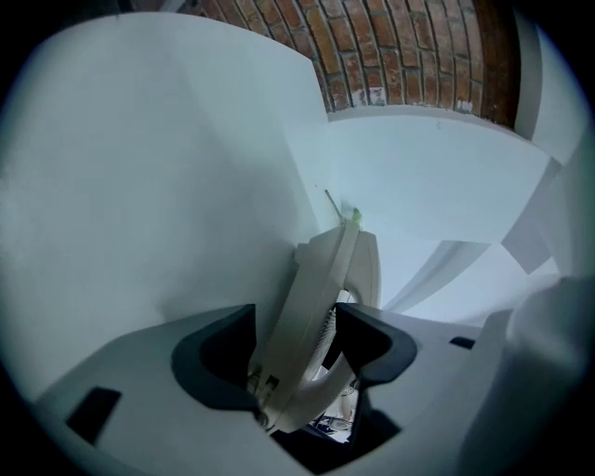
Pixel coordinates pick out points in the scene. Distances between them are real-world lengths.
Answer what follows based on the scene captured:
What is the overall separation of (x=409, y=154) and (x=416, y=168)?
4.6 centimetres

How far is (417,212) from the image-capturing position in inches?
14.44

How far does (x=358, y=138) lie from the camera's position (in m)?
0.281

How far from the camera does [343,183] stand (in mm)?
386

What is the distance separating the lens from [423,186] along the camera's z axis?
11.87 inches

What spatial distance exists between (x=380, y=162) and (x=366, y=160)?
37mm

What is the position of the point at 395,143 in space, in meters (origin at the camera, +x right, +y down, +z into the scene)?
(0.232, -0.219, 0.255)

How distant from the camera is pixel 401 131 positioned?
0.228m

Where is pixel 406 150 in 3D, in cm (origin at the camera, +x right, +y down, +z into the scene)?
(26.3, -20.7, 25.4)

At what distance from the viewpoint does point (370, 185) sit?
365 mm

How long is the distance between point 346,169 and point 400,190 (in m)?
0.170

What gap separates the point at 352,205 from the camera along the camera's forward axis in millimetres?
434

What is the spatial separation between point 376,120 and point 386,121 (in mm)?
21

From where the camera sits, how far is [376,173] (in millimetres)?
332
